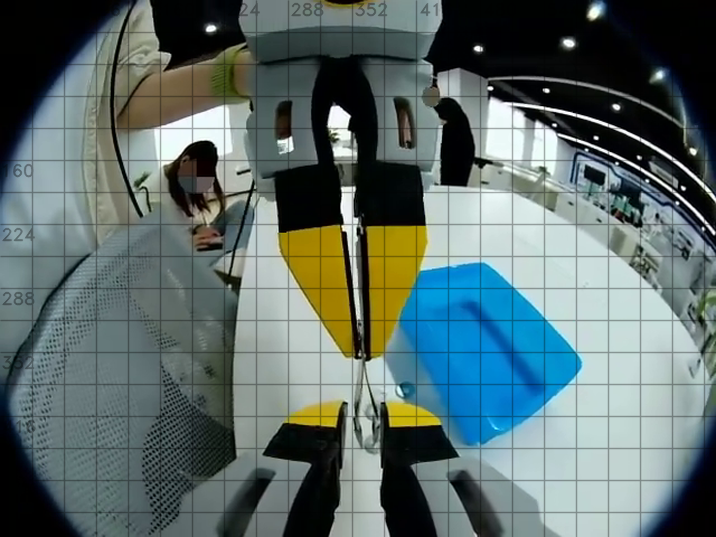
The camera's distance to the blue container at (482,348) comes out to 21.4 centimetres.
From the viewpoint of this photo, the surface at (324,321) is 7.9 centimetres away.
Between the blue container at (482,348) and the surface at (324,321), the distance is 19.9 centimetres.
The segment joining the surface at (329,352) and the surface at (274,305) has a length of 9.8 centimetres.
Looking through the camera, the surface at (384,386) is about 18.9 centimetres away.
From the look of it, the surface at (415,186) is 7.5 centimetres from the camera.
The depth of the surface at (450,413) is 16.3 centimetres.
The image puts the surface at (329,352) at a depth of 21.7 centimetres.
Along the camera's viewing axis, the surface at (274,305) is 26.8 centimetres out.
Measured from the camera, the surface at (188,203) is 82.5 centimetres away.
